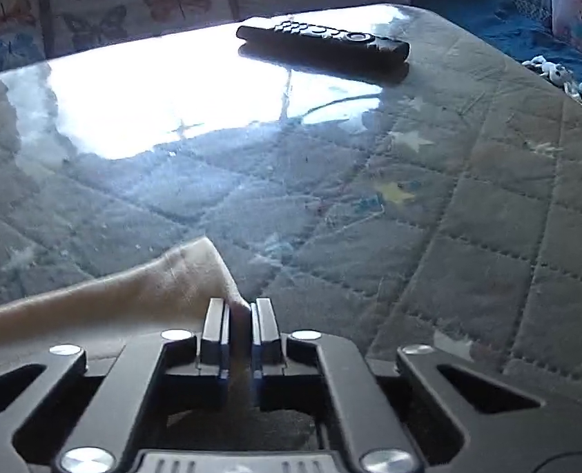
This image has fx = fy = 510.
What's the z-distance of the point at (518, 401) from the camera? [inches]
about 2.9 inches
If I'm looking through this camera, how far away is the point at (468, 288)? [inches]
about 8.5 inches
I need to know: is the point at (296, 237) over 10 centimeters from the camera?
yes
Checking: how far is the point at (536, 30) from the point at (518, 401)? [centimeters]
about 157.2 centimeters
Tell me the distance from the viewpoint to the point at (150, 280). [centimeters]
about 17.9 centimeters
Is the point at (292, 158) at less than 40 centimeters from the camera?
yes
